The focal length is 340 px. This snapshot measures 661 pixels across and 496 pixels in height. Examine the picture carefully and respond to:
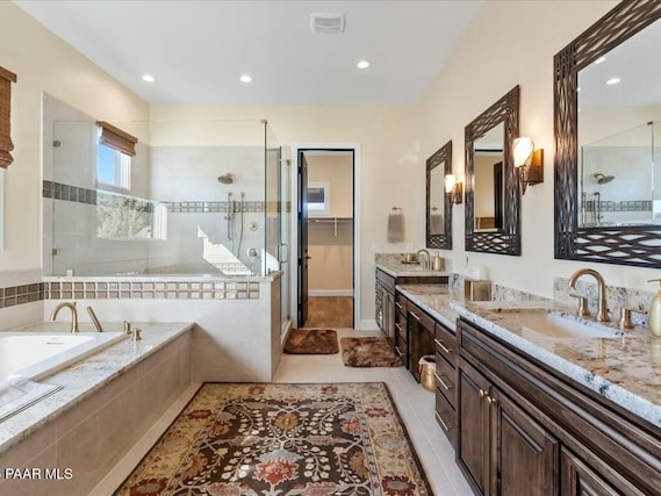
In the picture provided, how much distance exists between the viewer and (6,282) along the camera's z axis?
2.49m

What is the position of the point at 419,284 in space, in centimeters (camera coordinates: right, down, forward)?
(83, 34, 320)

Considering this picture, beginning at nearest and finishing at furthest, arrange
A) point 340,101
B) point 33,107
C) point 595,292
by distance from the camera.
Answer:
point 595,292
point 33,107
point 340,101

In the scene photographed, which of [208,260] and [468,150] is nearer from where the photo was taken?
[468,150]

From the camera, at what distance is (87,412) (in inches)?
65.0

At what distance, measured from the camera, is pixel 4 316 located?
2.46m

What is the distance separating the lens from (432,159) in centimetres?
396

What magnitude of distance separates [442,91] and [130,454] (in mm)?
3993

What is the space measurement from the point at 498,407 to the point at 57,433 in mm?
1821

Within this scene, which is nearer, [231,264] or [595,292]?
[595,292]

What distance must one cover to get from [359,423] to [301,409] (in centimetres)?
44

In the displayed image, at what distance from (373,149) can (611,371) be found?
4030mm

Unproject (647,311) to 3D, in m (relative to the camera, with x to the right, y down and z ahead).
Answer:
(1.18, 0.24, 1.28)

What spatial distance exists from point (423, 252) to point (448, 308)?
191 centimetres

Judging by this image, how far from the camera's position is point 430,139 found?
404cm

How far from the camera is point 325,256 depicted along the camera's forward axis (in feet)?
23.9

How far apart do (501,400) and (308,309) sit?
188 inches

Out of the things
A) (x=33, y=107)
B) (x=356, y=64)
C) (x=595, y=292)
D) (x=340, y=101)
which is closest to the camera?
(x=595, y=292)

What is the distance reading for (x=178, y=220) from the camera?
3911 mm

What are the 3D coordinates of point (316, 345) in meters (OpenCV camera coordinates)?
(-0.16, 1.11, 3.89)

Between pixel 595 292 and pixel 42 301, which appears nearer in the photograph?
pixel 595 292

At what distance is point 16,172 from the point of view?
257 centimetres

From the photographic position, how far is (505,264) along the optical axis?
234 centimetres
